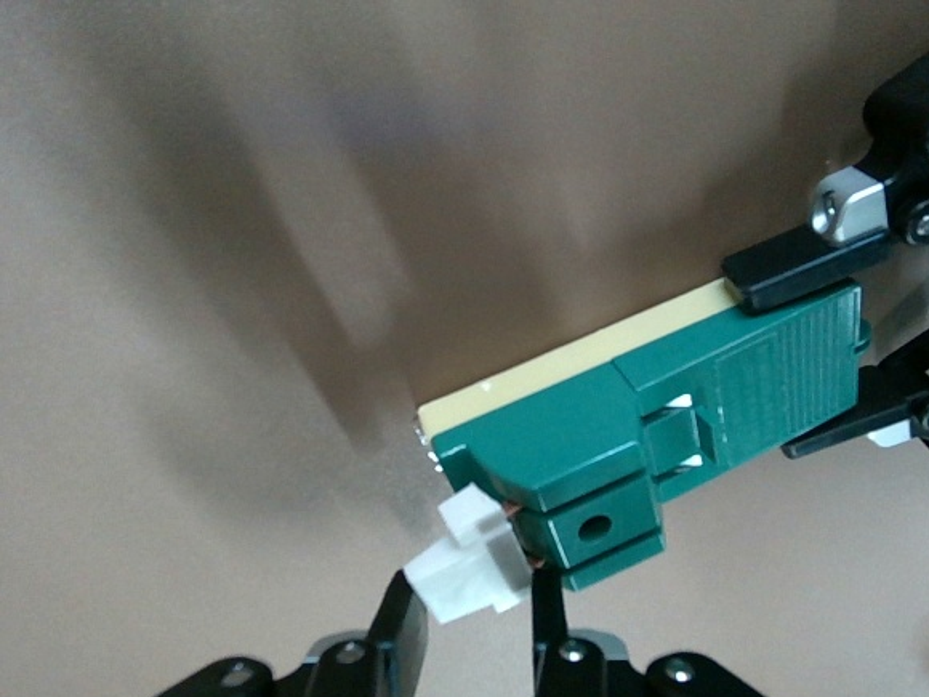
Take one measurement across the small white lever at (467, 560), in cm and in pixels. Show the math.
Physical span ≈ 2.6 cm
Endpoints: (419, 595), (511, 531)
Span in the image = √((511 - 419)² + (595 - 531)²) = 112 px
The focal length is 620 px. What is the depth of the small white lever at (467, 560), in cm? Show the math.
Depth = focal length × physical span / span in the image = 620 × 2.6 / 112 = 14.4 cm
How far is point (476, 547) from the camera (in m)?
0.14
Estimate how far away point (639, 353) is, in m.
0.16
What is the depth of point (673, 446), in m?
0.17
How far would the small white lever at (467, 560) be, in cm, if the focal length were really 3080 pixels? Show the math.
Depth = focal length × physical span / span in the image = 3080 × 2.6 / 112 = 71.5 cm
